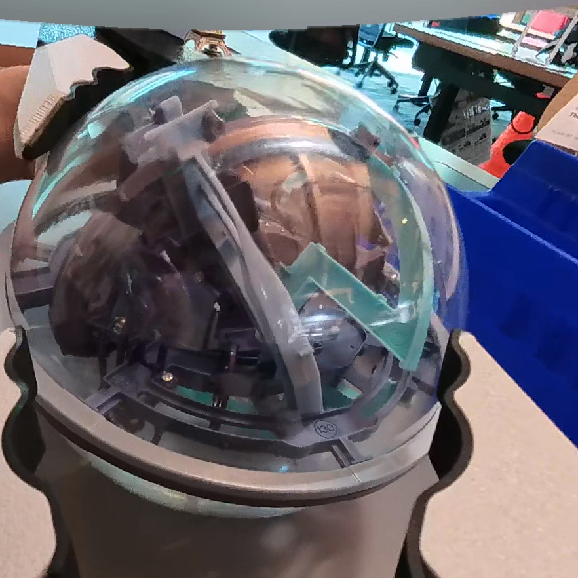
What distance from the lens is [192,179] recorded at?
4.98 inches

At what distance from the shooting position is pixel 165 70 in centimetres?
15.8

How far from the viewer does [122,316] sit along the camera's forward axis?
0.404ft

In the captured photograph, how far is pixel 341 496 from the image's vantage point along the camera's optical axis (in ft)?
0.397

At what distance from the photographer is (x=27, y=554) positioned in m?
0.063

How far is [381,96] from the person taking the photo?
17.442 feet

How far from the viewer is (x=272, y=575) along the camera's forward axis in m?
0.185

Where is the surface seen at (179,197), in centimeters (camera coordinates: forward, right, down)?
(12.6, -2.7, -2.1)

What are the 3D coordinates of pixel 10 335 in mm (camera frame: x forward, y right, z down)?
(113, -63, 11)

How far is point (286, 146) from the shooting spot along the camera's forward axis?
5.42 inches

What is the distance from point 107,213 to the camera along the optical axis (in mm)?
131

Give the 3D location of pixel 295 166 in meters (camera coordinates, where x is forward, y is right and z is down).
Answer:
(0.136, 0.000, -0.029)

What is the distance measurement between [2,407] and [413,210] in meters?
0.109
